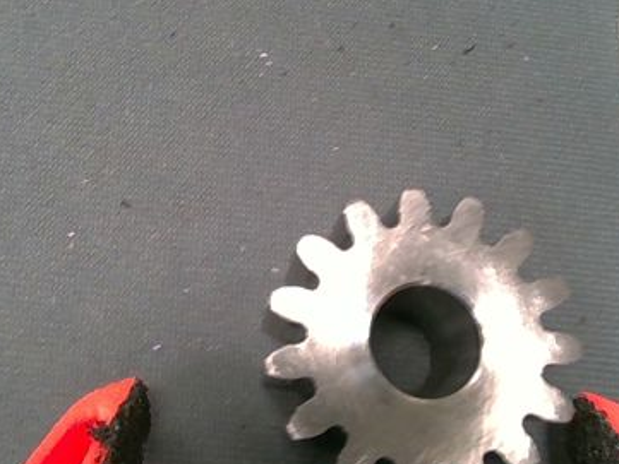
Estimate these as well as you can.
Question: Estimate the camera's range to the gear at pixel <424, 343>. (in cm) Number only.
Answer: 10.8

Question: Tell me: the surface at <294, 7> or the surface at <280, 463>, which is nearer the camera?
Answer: surface at <280, 463>

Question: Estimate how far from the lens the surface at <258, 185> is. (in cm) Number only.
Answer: 11.4

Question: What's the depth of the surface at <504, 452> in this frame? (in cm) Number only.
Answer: 8.4

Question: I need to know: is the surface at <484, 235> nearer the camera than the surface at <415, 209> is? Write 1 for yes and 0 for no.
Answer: 0

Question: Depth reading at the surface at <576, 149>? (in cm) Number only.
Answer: 12.2

